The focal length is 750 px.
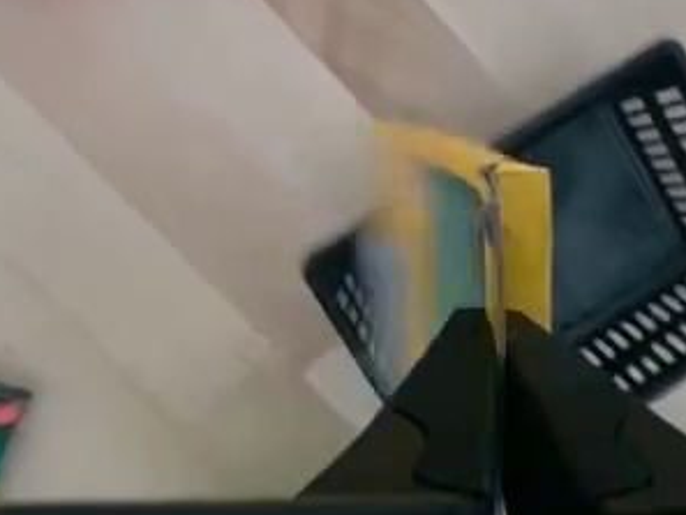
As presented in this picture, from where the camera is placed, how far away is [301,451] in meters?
0.319

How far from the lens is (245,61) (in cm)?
29.8

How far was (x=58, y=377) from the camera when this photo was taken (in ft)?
1.016

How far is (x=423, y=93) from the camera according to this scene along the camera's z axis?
302mm

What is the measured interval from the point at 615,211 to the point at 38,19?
24.2 cm

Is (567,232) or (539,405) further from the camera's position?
(567,232)

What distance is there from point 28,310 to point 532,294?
24.9 centimetres

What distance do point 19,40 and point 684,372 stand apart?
0.287 metres

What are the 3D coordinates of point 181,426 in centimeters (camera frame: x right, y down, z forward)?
(-6.4, 6.7, 31.5)

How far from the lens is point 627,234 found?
311mm

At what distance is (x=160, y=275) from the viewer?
30.7 cm

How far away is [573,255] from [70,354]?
0.681 feet

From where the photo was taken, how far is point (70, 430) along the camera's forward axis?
31.3cm

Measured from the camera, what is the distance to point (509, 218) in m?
0.108

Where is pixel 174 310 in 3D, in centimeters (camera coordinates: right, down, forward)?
(-6.6, 2.1, 30.9)

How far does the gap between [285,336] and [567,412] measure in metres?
0.244

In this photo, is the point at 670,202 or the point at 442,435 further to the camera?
the point at 670,202

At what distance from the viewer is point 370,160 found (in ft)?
1.000

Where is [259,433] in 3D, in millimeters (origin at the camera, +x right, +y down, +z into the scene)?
(-33, 71, 317)
